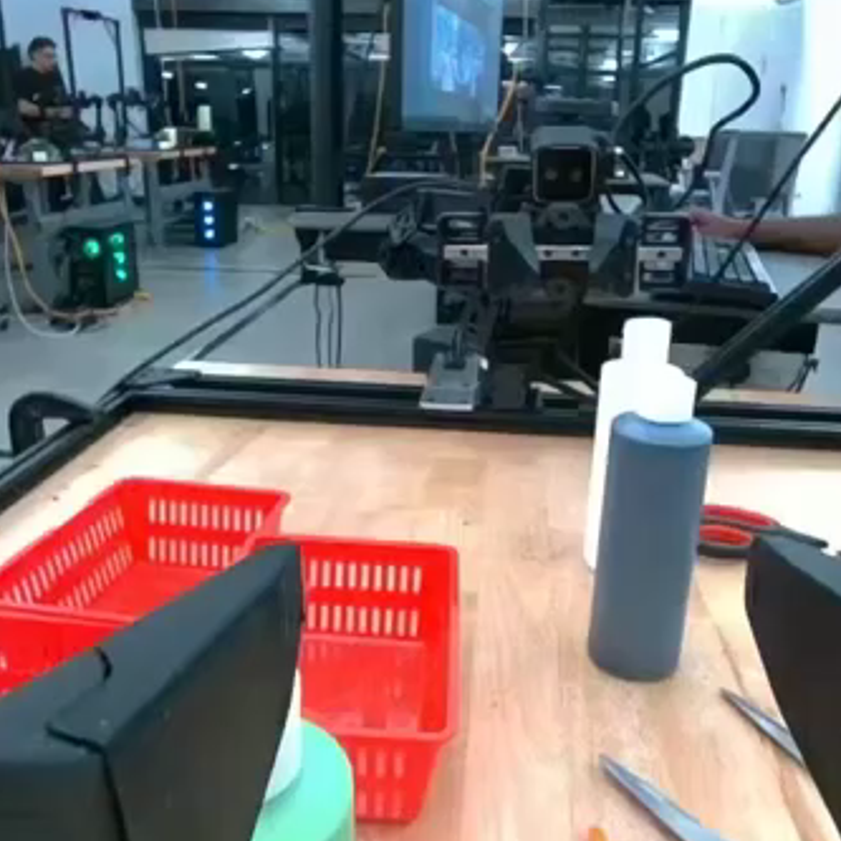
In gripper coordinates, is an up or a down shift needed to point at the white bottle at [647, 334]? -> down
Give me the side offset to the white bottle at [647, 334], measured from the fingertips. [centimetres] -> 9.8 centimetres to the right
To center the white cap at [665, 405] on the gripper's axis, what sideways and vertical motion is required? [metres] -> 0.093 metres to the right and 0.068 metres down
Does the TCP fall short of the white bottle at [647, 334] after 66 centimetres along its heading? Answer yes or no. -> no
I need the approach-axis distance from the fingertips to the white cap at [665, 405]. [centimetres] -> 26.7 centimetres
